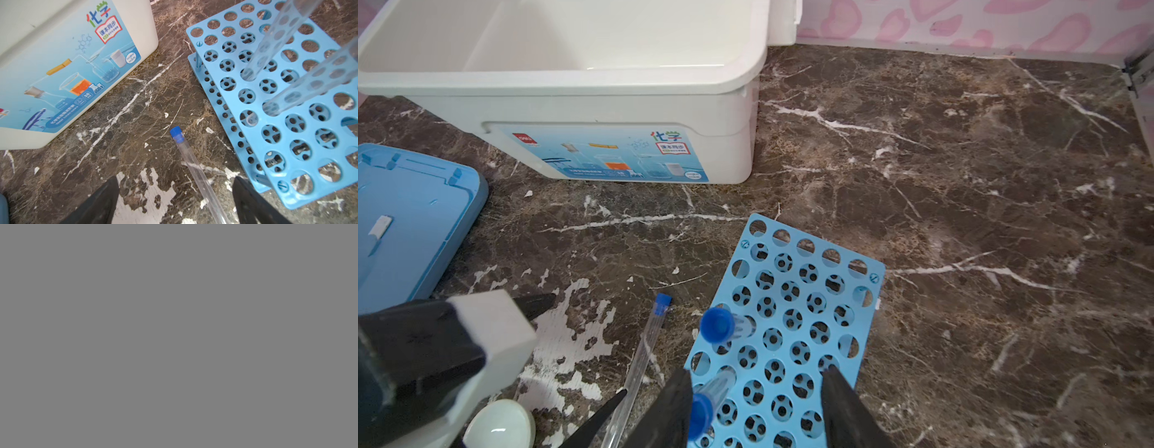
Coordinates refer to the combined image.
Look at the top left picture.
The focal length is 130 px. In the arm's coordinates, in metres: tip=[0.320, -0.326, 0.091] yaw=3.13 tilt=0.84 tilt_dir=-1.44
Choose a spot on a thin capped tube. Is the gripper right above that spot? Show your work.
Thin capped tube: pixel (194, 164)
Going straight down, the gripper lands at: (182, 174)
Gap right in the picture ≈ 0.015 m
Gap up in the picture ≈ 0.012 m
Picture right, in the arm's axes = (cos(yaw), sin(yaw)) = (cos(3.13), sin(3.13)) = (-1.000, 0.012)
Picture up, in the arm's axes = (-sin(yaw), cos(yaw)) = (-0.012, -1.000)
Move = gap right × picture right + gap up × picture up = 0.015 × (-1.000, 0.012) + 0.012 × (-0.012, -1.000) = (-0.015, -0.012) m
New position = tip + move = (0.320, -0.326) + (-0.015, -0.012) = (0.305, -0.338) m
Distance to move = √((-0.015)² + (-0.012)²) = 0.019 m
Lined up (within 0.02 m)? 0.019 < 0.02, so yes
